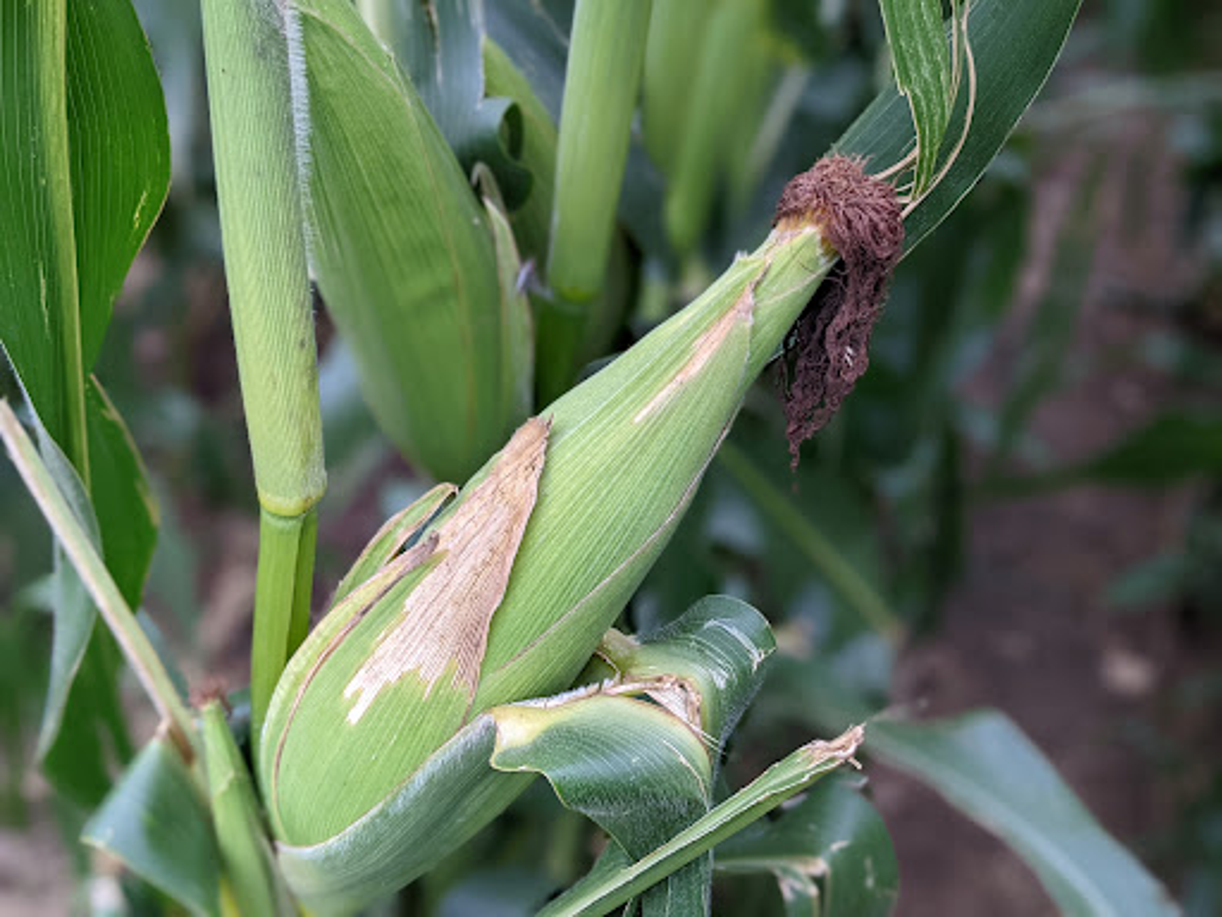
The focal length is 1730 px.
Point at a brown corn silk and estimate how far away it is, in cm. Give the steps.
Location: (843, 292)
Edge pixels: (795, 466), (858, 158)
Span in pixels = sqrt((858 - 795)^2 + (466 - 158)^2) = 314 px
Actual span: about 8.4 cm
Depth = focal length * actual span / span in pixels = 1730 * 8.4 / 314 = 46.3 cm
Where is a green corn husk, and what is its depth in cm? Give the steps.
Location: (511, 586)
Edge pixels: (282, 863), (812, 228)
Span in pixels = sqrt((812 - 282)^2 + (863 - 228)^2) = 827 px
Actual span: about 22.2 cm
Depth = focal length * actual span / span in pixels = 1730 * 22.2 / 827 = 46.4 cm
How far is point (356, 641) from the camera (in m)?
0.47
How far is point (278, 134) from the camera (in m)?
0.44
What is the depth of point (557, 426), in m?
0.47
